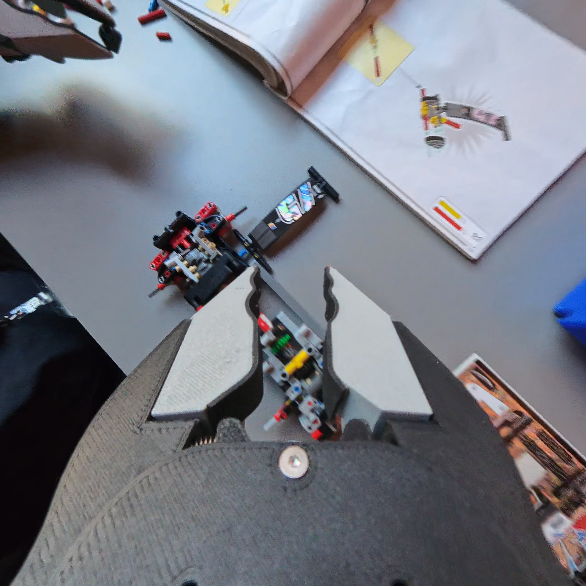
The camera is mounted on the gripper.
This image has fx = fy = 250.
distance the spot at (78, 283) to the chassis near (187, 253):
14.8 centimetres.
further back: the spot at (66, 262) or the spot at (555, 432):
The spot at (66, 262).
extra camera distance the spot at (26, 126) compared to the spot at (491, 377):
6.8 centimetres.
farther-by the spot at (78, 283) vs the chassis near (187, 253):
4.2 centimetres.
the spot at (184, 280) z distance from camera:
25.8 centimetres.
